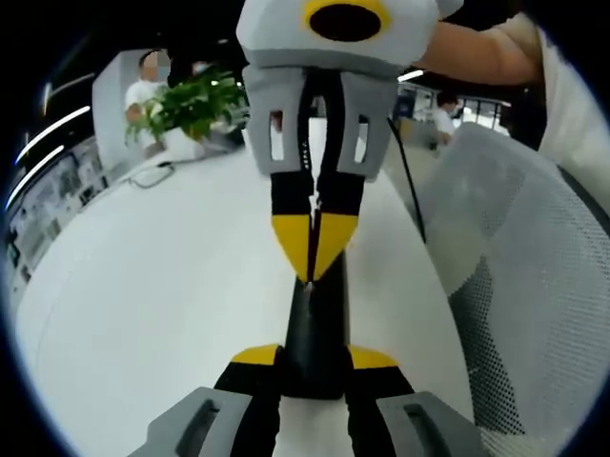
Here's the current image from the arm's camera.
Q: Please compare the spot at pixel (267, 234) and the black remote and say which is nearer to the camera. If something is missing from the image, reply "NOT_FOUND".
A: The black remote
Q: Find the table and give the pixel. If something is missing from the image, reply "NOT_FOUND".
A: (172, 286)
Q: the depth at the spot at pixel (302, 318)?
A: Approx. 13.9 cm
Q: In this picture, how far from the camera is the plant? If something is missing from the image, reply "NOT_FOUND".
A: Approx. 37.9 cm
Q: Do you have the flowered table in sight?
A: No
